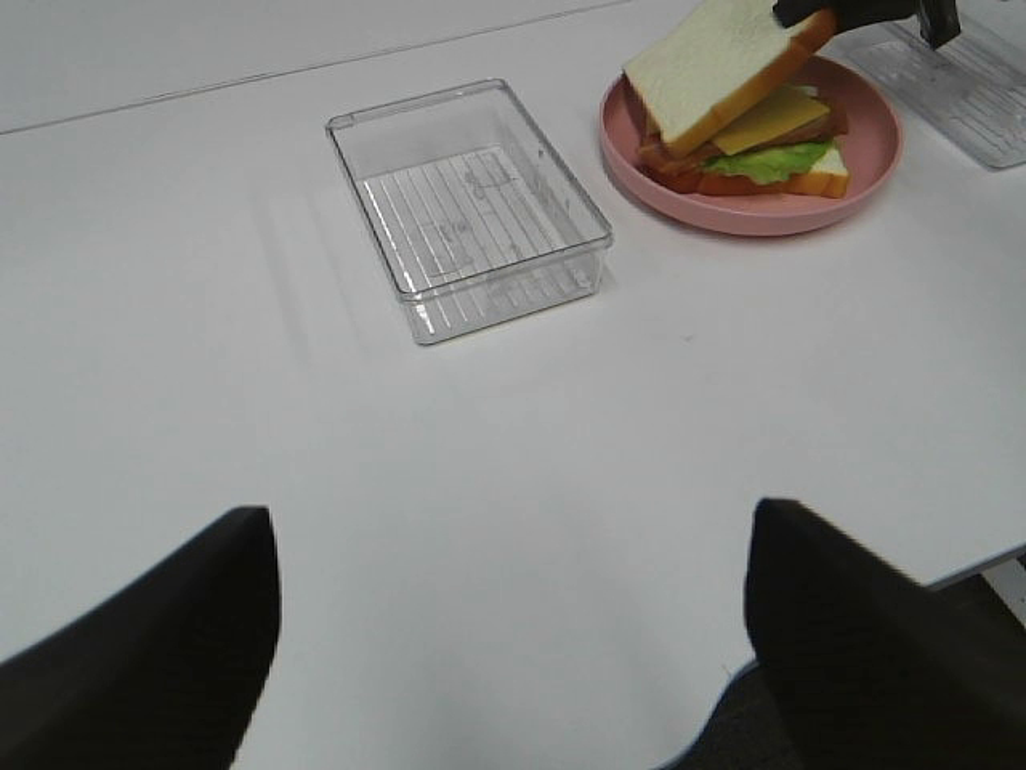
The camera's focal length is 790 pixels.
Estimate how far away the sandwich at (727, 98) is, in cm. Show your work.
Actual span ≈ 13.6 cm
Opposite edges: (640, 98), (828, 98)
Apparent span = 828 - 640 = 188 px
Distance from the camera = focal length * actual span / apparent span = 790 * 13.6 / 188 = 57.1 cm
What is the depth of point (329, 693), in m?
0.345
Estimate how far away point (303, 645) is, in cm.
35.9
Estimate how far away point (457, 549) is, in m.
0.388
